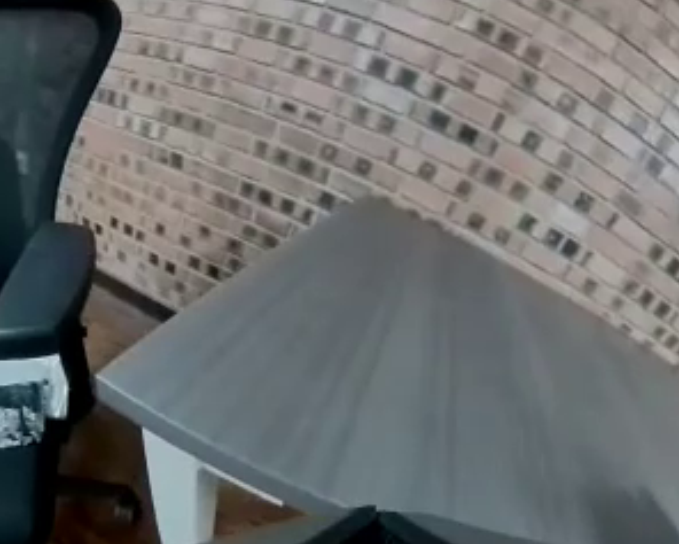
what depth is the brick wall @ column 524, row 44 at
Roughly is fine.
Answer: Approximately 66 centimeters.
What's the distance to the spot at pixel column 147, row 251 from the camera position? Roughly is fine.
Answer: Approximately 114 centimeters.
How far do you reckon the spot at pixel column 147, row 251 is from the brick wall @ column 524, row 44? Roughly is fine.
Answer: Approximately 123 centimeters.
